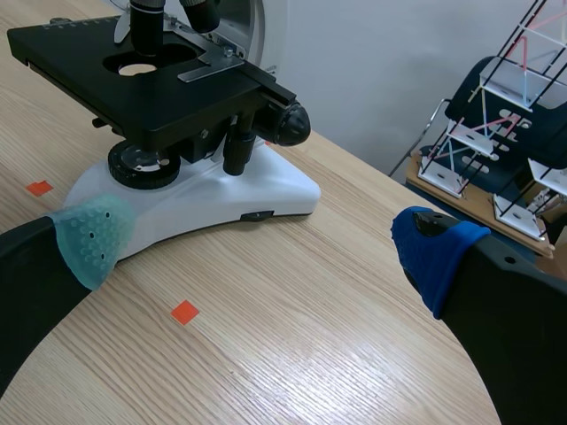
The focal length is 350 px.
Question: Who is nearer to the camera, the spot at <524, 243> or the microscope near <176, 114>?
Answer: microscope near <176, 114>

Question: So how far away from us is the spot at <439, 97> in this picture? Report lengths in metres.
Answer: 1.268

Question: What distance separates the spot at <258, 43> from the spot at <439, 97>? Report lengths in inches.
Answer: 45.2

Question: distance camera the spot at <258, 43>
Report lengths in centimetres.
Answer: 31.4

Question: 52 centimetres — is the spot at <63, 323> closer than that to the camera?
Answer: Yes.

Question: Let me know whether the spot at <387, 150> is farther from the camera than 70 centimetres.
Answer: Yes.

